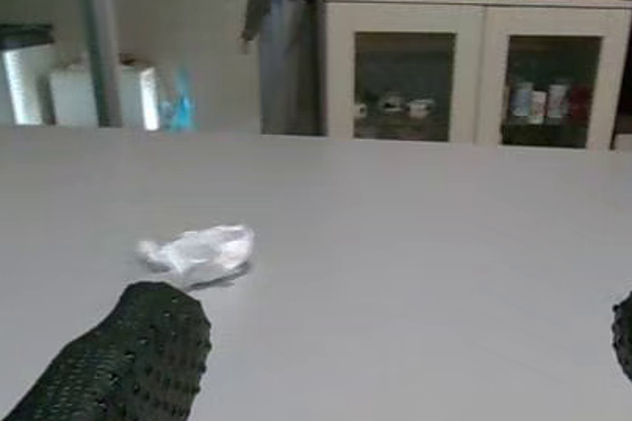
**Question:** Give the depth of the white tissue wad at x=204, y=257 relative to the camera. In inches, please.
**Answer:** Around 14.5 inches

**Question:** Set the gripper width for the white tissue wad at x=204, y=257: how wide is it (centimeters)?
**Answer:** Around 3.2 centimeters

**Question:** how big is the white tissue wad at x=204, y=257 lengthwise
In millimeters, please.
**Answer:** Around 59 millimeters

